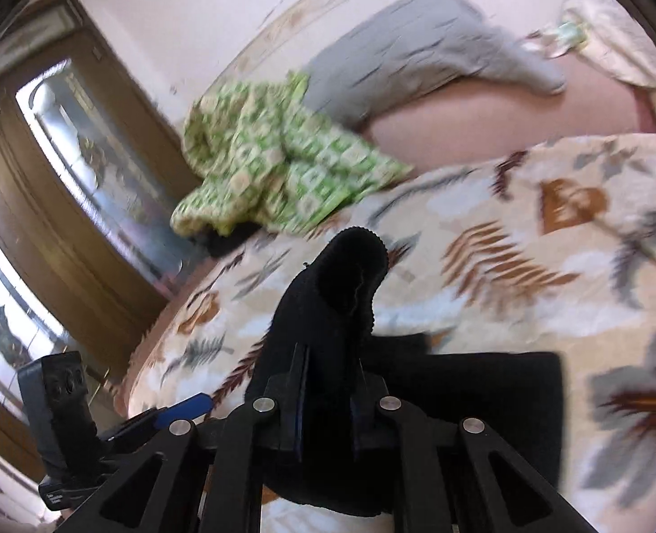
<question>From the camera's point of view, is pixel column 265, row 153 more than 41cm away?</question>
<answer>Yes</answer>
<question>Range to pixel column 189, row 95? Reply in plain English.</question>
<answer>The depth is 100cm.</answer>
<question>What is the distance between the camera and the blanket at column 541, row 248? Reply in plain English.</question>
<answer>Looks like 24cm.</answer>
